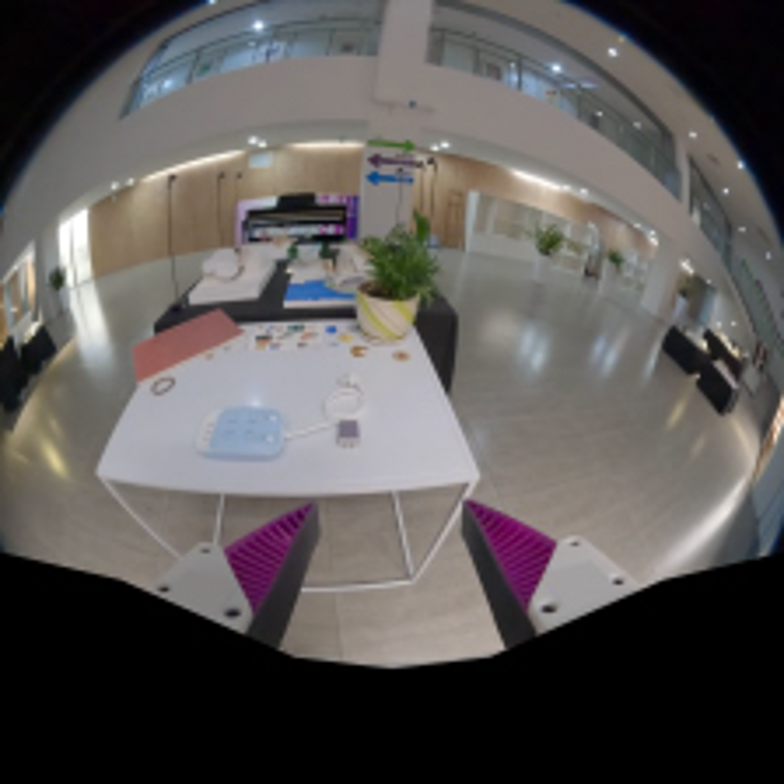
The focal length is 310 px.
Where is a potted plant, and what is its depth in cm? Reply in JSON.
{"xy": [404, 271], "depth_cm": 73.8}
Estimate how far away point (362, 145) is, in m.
4.213
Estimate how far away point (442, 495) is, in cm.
144.5
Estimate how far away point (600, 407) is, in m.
2.150
